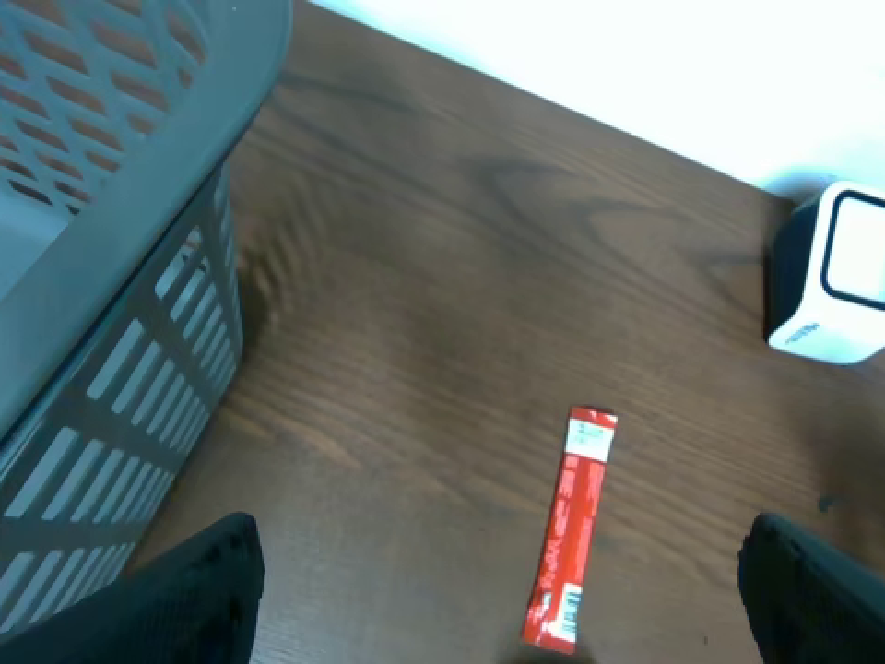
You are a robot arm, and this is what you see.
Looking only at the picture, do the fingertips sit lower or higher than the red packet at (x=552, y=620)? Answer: Higher.
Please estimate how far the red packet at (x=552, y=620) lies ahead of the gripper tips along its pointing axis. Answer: About 7.4 inches.
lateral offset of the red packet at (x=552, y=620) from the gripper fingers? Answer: 1.3 inches to the right.
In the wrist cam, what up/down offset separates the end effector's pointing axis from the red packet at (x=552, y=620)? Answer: 10.2 inches down.
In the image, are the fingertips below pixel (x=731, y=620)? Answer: No.
